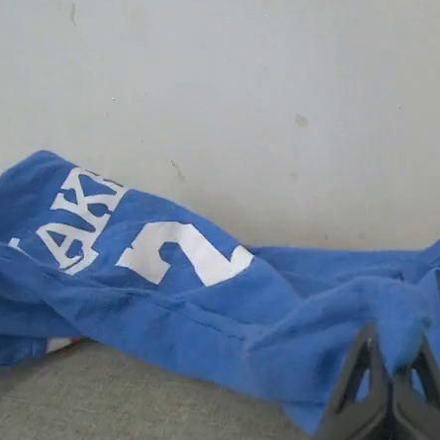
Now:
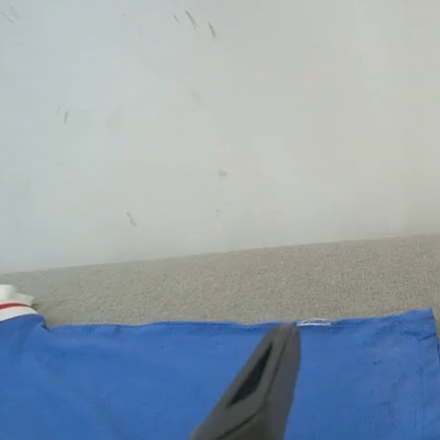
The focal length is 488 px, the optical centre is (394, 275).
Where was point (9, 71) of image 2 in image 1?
out of view
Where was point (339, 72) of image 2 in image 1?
out of view
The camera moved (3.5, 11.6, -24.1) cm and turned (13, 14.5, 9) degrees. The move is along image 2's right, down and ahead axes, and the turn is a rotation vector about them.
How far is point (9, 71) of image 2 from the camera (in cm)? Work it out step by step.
In image 1: out of view, so can't triangulate
Estimated depth ≈ 49.7 cm
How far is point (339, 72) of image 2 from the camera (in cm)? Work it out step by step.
In image 1: out of view, so can't triangulate
Estimated depth ≈ 52.9 cm
